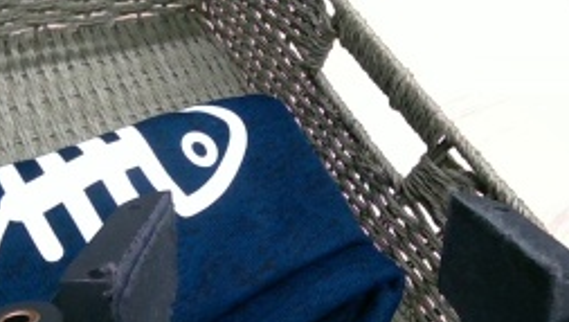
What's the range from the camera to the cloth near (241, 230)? 0.231 meters
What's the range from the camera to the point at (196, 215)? 0.229 meters
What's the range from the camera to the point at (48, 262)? 0.196 meters
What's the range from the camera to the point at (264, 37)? 0.323 meters
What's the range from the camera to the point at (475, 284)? 0.090 meters
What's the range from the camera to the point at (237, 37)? 0.352 meters
